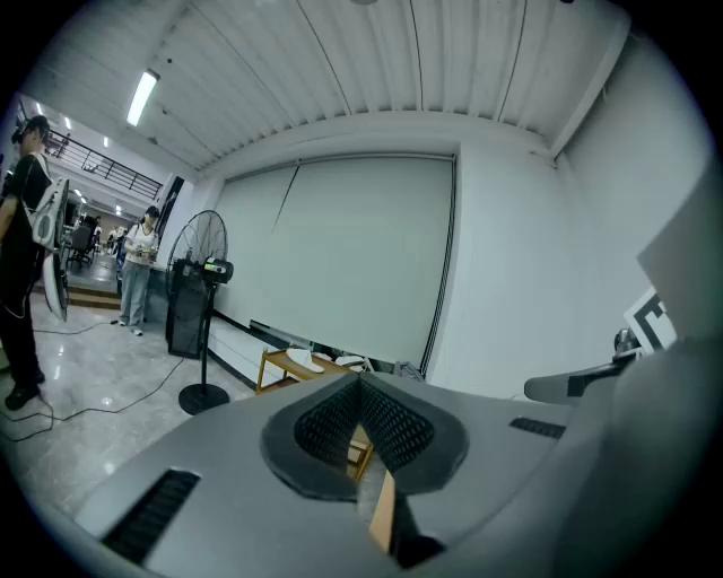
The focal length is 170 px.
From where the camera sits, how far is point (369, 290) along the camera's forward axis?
1360 mm

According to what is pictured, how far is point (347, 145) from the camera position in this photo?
1.462 metres

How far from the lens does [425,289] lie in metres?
1.257

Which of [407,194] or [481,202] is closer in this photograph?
[481,202]

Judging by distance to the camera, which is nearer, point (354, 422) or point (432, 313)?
point (354, 422)

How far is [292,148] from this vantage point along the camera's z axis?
159.4 cm

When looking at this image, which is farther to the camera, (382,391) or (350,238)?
(350,238)

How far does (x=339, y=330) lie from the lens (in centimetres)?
138.8

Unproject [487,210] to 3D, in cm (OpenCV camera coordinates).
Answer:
(90.6, -56.1, 95.4)

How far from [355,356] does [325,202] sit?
1.467m

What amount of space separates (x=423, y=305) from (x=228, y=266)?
144.9 cm

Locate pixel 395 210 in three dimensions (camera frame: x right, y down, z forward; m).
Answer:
(0.334, -0.700, 1.381)

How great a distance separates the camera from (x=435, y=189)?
1310 millimetres

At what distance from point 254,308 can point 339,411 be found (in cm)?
191.3

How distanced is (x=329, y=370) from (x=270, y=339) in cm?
113.5

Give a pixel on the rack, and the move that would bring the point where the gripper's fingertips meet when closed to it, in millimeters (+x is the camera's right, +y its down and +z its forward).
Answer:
(279, 359), offset (-420, 312, 709)

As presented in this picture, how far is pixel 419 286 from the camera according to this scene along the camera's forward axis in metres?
1.271

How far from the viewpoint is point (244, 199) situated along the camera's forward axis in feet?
6.603
